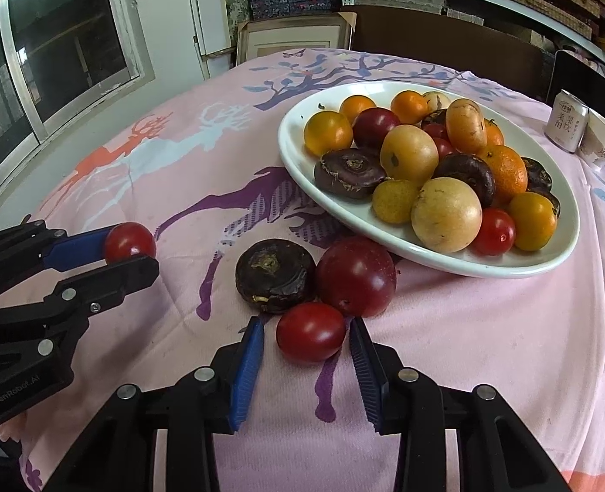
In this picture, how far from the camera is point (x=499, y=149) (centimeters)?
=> 14.0
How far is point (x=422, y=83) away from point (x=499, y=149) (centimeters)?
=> 31.9
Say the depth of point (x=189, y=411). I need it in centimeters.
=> 5.9
